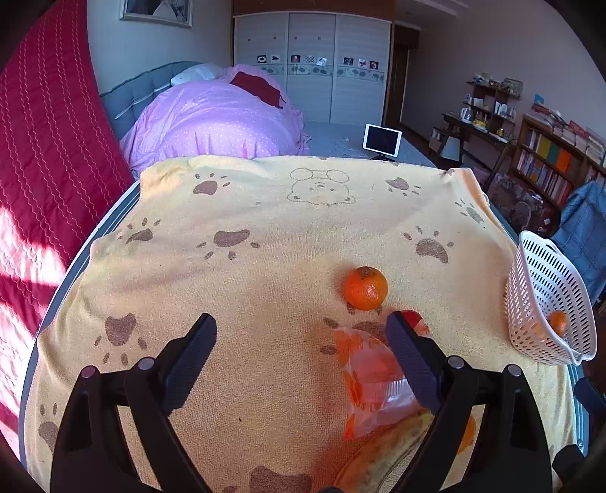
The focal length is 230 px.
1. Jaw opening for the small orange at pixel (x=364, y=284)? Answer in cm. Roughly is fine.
4 centimetres.
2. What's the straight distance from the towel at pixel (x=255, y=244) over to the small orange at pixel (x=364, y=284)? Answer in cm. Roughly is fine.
12 centimetres.
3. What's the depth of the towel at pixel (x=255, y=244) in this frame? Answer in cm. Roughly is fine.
25 centimetres.
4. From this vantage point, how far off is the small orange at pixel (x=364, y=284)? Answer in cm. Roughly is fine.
19 centimetres.
